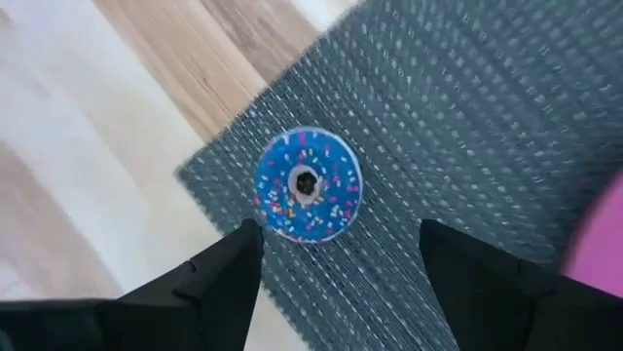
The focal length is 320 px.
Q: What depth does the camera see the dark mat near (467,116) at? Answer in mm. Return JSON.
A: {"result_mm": 139}
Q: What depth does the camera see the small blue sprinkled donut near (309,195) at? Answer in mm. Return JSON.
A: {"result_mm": 137}
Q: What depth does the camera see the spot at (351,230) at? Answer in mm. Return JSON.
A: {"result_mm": 149}
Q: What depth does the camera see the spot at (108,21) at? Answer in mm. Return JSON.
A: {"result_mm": 165}
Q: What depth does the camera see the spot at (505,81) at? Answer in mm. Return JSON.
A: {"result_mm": 136}
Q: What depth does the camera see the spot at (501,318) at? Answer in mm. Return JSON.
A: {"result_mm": 68}
